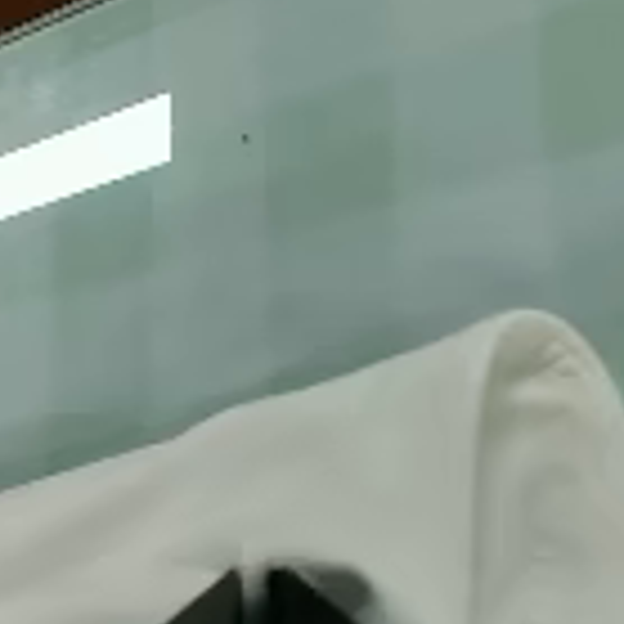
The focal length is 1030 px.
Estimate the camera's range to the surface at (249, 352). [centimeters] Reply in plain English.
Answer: I'd estimate 27.5 centimetres.
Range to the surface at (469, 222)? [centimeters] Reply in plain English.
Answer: The depth is 25.5 centimetres.
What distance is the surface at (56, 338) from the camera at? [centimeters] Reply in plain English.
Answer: 30.8 centimetres.
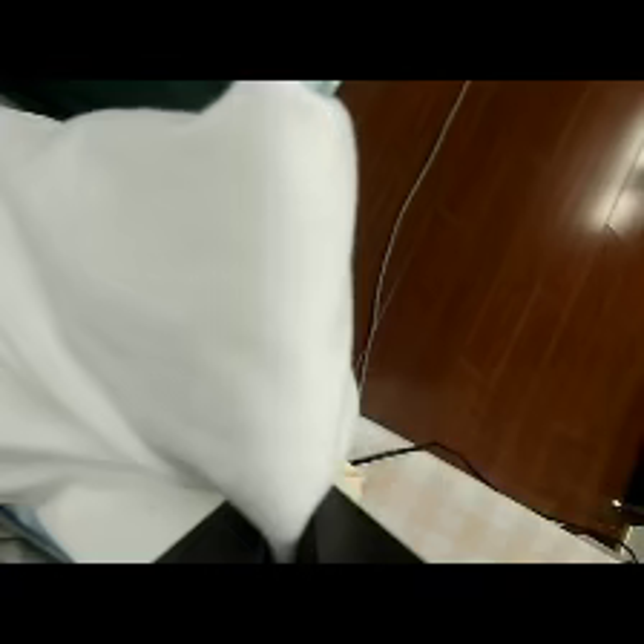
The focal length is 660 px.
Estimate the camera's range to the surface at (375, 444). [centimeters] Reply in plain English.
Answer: I'd estimate 64.5 centimetres.
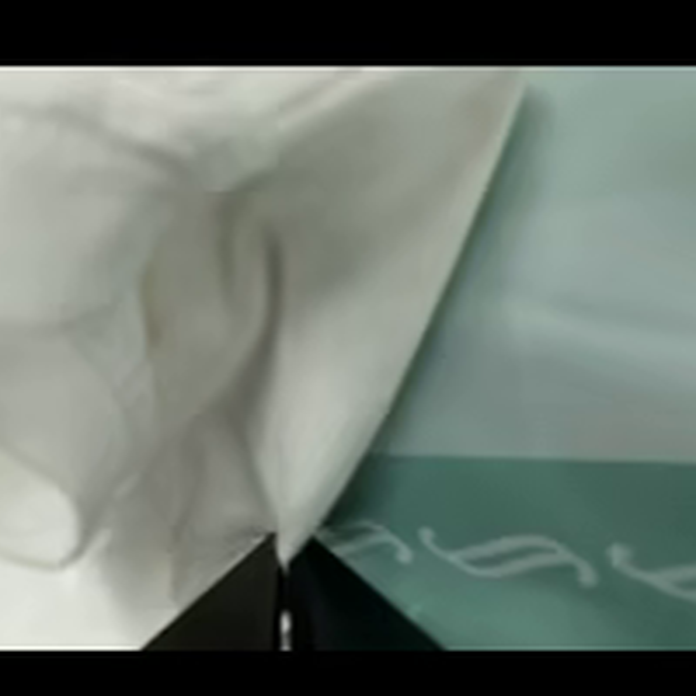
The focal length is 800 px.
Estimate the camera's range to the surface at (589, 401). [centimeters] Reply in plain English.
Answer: I'd estimate 12.5 centimetres.
